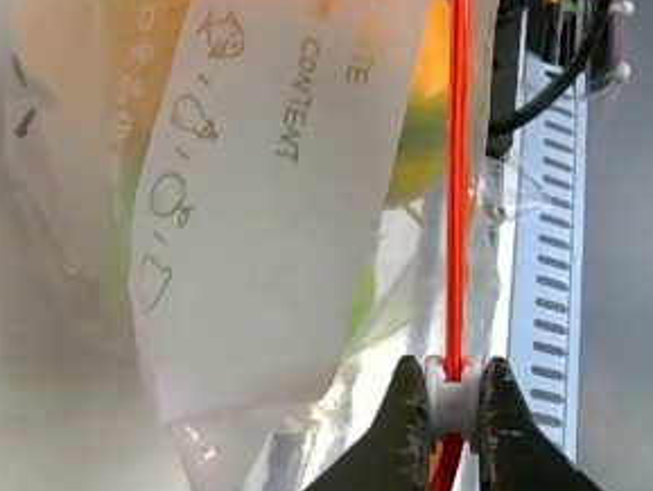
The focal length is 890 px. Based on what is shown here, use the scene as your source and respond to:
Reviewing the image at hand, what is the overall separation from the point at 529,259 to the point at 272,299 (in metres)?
0.26

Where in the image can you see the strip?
[453, 403]

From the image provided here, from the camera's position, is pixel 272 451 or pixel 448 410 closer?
pixel 448 410

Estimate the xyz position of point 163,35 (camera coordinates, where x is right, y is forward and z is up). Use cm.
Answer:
(-3.5, 20.2, 4.6)

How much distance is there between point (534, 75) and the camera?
45.8 cm

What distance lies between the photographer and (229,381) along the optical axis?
18.3 cm

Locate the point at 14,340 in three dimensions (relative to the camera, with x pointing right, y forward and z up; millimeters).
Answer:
(-106, 324, -33)

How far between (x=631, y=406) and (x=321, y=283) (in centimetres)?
28.0

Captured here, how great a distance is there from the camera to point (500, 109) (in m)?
0.43

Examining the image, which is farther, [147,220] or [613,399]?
[613,399]

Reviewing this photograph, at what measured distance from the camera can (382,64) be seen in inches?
6.83

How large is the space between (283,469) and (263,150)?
0.19 m

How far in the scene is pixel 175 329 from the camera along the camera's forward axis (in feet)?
0.61

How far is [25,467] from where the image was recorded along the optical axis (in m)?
0.31

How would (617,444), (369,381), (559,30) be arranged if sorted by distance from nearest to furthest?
(369,381) → (617,444) → (559,30)

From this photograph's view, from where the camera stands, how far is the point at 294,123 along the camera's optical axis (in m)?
0.18

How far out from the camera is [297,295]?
18.0 centimetres

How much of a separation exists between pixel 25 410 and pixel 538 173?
0.26 m
